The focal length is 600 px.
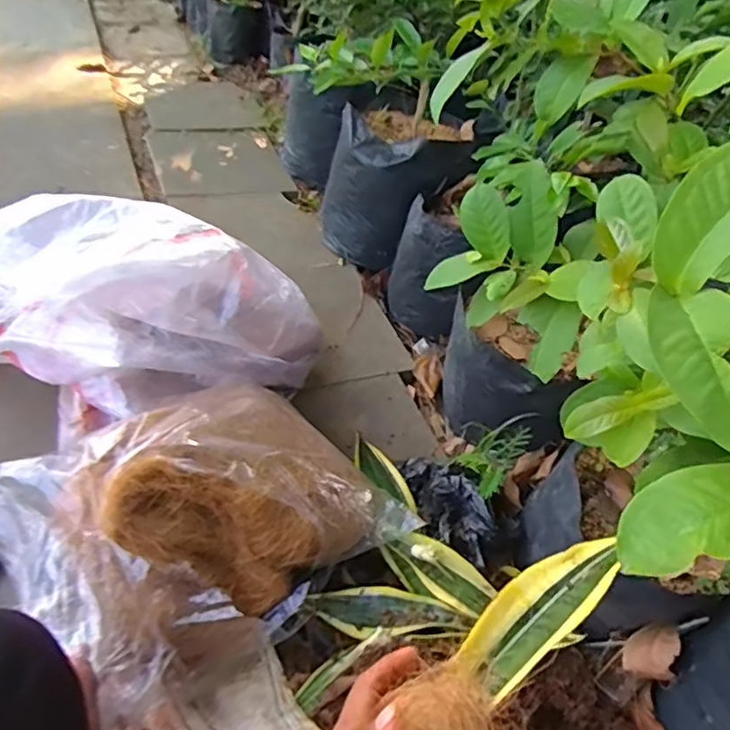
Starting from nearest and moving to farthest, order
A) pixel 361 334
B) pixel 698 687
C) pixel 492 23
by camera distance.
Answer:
pixel 492 23 < pixel 698 687 < pixel 361 334

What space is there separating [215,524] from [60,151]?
45.65 inches

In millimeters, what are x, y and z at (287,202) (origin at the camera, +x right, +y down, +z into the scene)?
(-178, -374, 1355)

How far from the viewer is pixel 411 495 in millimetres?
804

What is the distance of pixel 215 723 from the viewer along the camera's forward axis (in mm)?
578

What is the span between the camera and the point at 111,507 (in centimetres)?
55.0

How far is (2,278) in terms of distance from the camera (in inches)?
30.72

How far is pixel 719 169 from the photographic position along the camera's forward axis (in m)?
0.311

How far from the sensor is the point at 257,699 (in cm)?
59.2

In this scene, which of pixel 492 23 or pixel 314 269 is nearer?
pixel 492 23

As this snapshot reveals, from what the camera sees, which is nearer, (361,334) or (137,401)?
(137,401)

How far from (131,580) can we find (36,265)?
45.8 centimetres

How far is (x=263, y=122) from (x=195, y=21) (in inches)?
25.82

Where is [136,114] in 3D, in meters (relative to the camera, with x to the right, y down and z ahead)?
(-0.587, -0.643, 1.502)

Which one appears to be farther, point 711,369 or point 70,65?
point 70,65

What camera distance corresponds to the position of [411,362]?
1011 mm

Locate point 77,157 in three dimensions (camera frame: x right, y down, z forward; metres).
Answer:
(-0.683, -0.493, 1.390)

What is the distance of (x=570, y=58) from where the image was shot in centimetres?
50.2

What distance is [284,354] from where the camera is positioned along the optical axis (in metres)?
0.836

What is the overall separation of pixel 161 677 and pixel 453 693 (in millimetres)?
336

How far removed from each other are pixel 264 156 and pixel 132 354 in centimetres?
89.4

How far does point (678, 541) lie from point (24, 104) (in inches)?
68.27

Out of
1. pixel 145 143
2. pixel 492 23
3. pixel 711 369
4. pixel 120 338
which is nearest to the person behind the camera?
pixel 711 369
